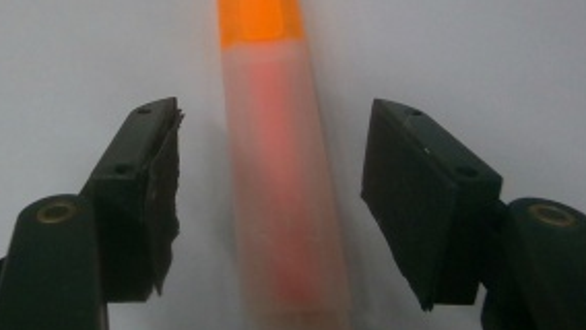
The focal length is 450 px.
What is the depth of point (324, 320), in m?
0.102
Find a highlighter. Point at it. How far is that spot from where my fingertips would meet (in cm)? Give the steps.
Where the fingertips would meet: pixel (263, 137), depth ≈ 11.2 cm
Highlighter: pixel (287, 234), depth ≈ 10.7 cm
Forward = object depth - fingertip depth = 10.7 - 11.2 = -0.5 cm
Right of the fingertips ≈ 0.5 cm
Down from the fingertips ≈ 2.3 cm
Distance = √(forward² + right² + down²) = √((-0.5)² + 0.5² + 2.3²) = 2.4 cm
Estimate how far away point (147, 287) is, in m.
0.072
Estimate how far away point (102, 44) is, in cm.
15.4
